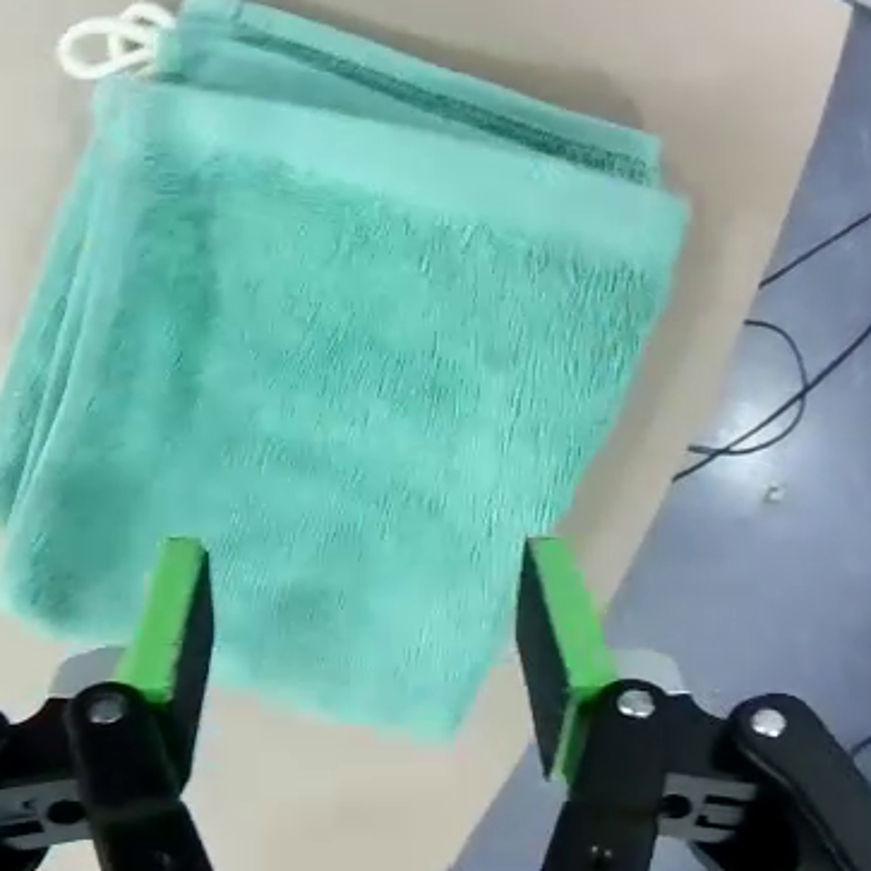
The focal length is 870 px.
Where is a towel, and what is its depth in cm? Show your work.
Pixel: (341, 365)
Edges: (226, 682), (423, 60)
Apparent span = √((423 − 226)² + (682 − 60)²) = 652 px
Real span ≈ 20.3 cm
Distance = focal length × real span ÷ apparent span = 870 × 20.3 ÷ 652 = 27.1 cm
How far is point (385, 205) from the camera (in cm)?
23.2
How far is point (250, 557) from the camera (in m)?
0.262
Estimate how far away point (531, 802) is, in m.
1.368
